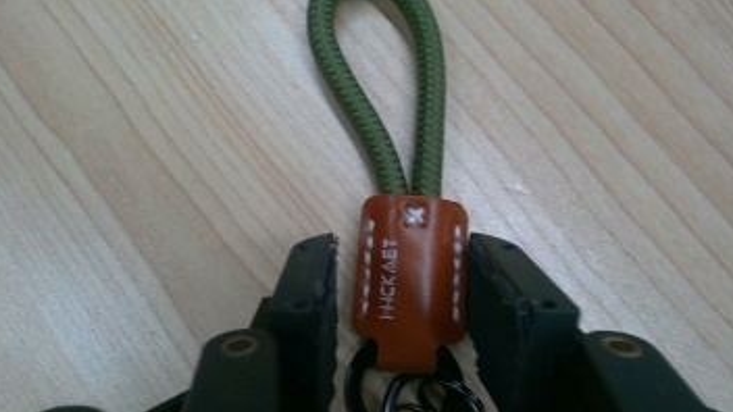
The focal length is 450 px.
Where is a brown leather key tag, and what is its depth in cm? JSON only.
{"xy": [409, 298], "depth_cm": 9.6}
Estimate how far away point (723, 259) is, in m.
0.112
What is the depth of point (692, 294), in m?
0.111
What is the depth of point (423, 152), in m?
0.109
